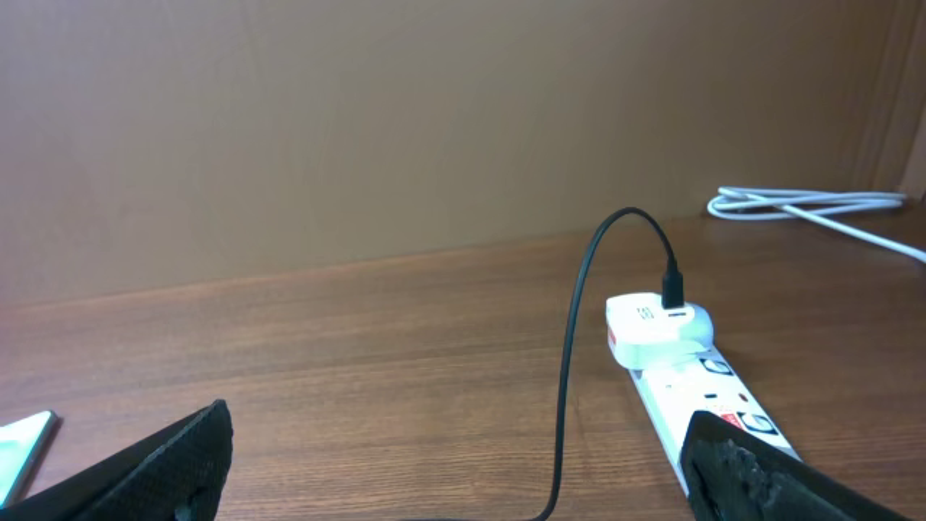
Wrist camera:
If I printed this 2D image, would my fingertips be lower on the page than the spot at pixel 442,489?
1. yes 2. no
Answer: 2. no
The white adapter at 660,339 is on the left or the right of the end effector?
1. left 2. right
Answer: 2. right
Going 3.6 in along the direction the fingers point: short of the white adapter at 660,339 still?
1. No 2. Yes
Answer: 2. Yes
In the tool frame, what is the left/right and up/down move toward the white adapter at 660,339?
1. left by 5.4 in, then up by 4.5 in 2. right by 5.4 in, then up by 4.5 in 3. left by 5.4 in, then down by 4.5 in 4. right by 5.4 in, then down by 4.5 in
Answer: 4. right by 5.4 in, then down by 4.5 in
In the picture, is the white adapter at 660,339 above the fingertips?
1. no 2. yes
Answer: 2. yes
